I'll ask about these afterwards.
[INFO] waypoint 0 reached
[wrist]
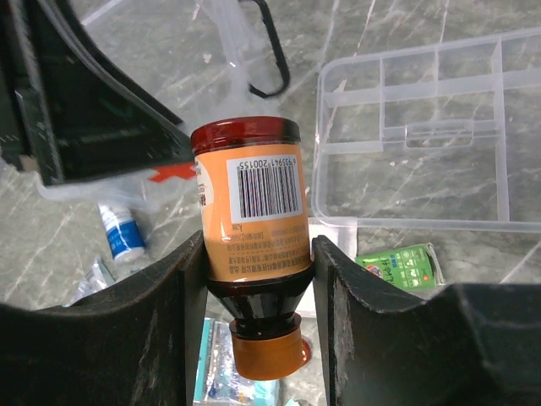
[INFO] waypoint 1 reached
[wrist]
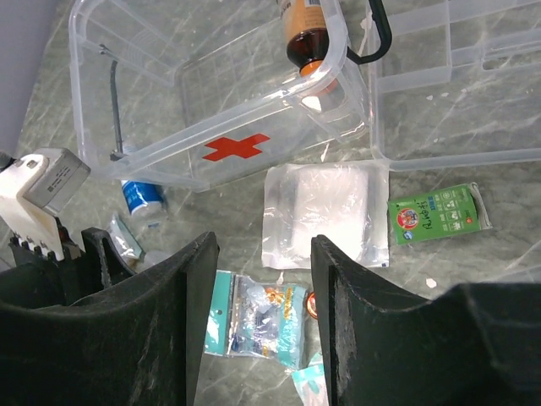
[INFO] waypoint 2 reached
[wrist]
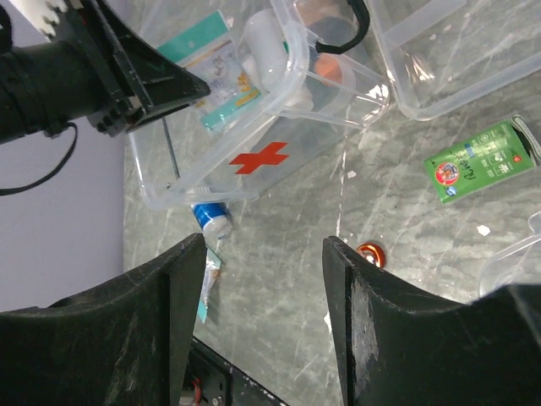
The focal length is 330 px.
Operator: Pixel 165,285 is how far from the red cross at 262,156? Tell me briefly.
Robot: ~19.9 cm
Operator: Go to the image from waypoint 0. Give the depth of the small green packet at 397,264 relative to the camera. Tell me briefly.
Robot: I'd say 26.3 cm.
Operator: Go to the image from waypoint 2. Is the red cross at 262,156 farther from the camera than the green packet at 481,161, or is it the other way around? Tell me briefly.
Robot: The farther one is the red cross.
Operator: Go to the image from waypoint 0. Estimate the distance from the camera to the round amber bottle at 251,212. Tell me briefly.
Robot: Depth: 11.8 cm.
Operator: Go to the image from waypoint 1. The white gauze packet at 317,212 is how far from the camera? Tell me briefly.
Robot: 28.3 cm.
